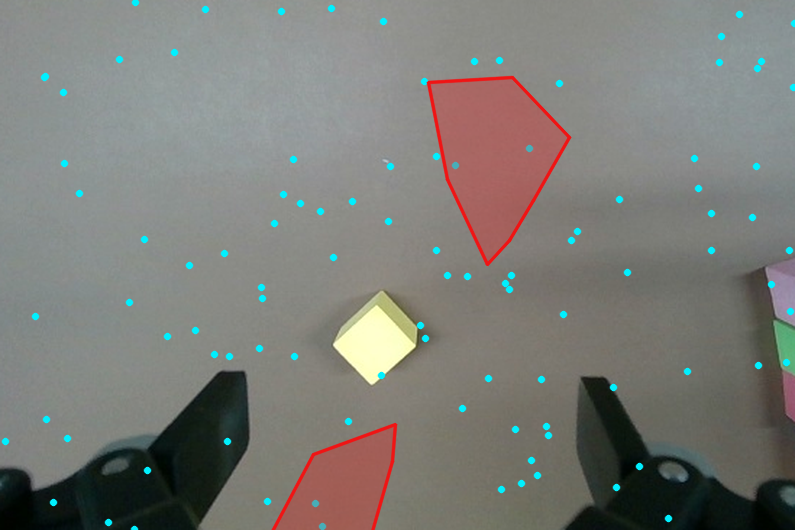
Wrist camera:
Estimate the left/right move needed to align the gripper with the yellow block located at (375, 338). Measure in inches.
Left 2.6 inches
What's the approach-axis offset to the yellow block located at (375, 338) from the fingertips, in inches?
~16.0 inches
